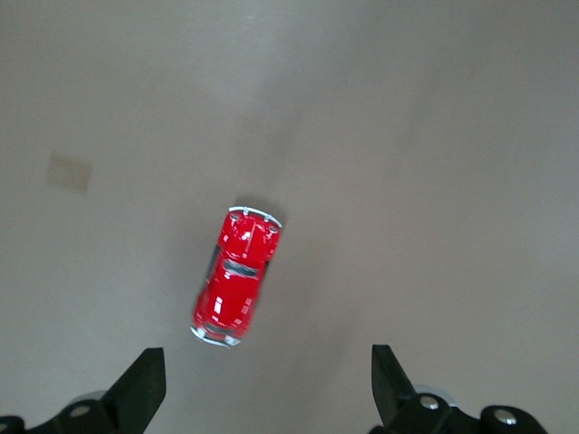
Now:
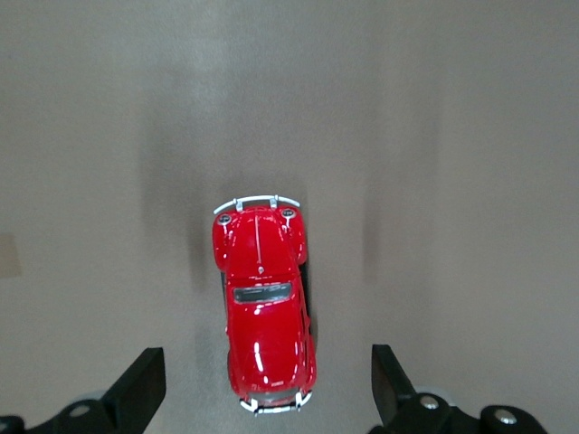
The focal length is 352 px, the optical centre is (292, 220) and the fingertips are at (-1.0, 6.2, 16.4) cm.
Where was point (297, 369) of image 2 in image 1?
[237, 321]
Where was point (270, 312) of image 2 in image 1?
[238, 281]
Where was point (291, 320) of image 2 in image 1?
[247, 291]
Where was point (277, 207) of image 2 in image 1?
[267, 222]
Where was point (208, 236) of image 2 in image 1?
[219, 221]
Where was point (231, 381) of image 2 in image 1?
[196, 313]
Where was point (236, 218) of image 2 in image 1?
[242, 219]
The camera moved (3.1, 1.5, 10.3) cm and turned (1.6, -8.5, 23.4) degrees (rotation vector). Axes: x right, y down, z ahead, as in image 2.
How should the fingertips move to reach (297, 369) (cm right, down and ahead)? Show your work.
Match in image 1: (237, 321)
Lens distortion: small
With the camera's turn undone = (237, 321) rotated by (-1.6, 8.5, -23.4) degrees = (335, 334)
Disparity in x = 335 - 297 = 38 px
Pixels from centre = 335 - 292 = 43 px
Depth = (focal length · move right - pixels from centre · move ahead) / disparity = (352 · 3.1 - 43 · 10.3) / 38 = (1091.2 - 442.9) / 38 = 648.3 / 38 = 17.1 cm
Right of the camera = (x - centre x) · depth / focal length = (297 - 292) · 17.1 / 352 = 0.2 cm
Down from the camera = (y - centre y) · depth / focal length = (369 - 220) · 17.1 / 352 = 7.2 cm
From the fingertips = (right, down, depth) - fingertips = (0.2, 7.2, 17.1) - (-1.0, 6.2, 16.4) = (1.2, 1.0, 0.7) cm
Is that point where the fingertips would close? maybe
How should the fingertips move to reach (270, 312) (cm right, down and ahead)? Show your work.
Match in image 1: (238, 281)
Lens distortion: small
With the camera's turn undone = (238, 281) rotated by (-1.6, 8.5, -23.4) degrees = (320, 296)
Disparity in x = 320 - 270 = 50 px
Pixels from centre = 320 - 292 = 28 px
Depth = (focal length · move right - pixels from centre · move ahead) / disparity = (352 · 3.1 - 28 · 10.3) / 50 = (1091.2 - 288.4) / 50 = 802.8 / 50 = 16.1 cm
Right of the camera = (x - centre x) · depth / focal length = (270 - 292) · 16.1 / 352 = -1.0 cm
Down from the camera = (y - centre y) · depth / focal length = (312 - 220) · 16.1 / 352 = 4.2 cm
From the fingertips = (right, down, depth) - fingertips = (-1.0, 4.2, 16.1) - (-1.0, 6.2, 16.4) = (0.0, -2.0, -0.3) cm
Is that point where the fingertips would close? no
